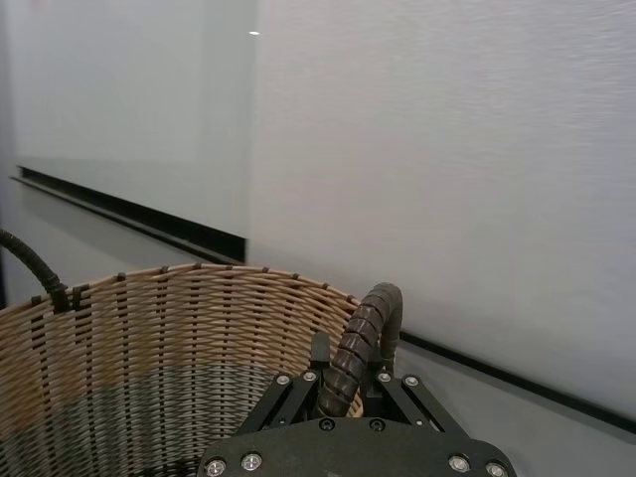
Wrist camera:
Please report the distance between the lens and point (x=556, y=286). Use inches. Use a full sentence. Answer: From the lens, point (x=556, y=286) is about 16.0 in away.
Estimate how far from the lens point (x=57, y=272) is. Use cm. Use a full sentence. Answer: Seen from the camera, point (x=57, y=272) lies at a depth of 92.4 cm.
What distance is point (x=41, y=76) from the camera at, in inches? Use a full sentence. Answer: The estimated depth of point (x=41, y=76) from the camera is 30.6 in.
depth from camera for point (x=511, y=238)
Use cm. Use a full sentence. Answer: Point (x=511, y=238) lies at roughly 41.8 cm from the camera.
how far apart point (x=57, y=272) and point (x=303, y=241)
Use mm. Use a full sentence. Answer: A string stretched from point (x=57, y=272) to point (x=303, y=241) would measure 712 mm.
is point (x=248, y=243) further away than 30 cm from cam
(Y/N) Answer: Y
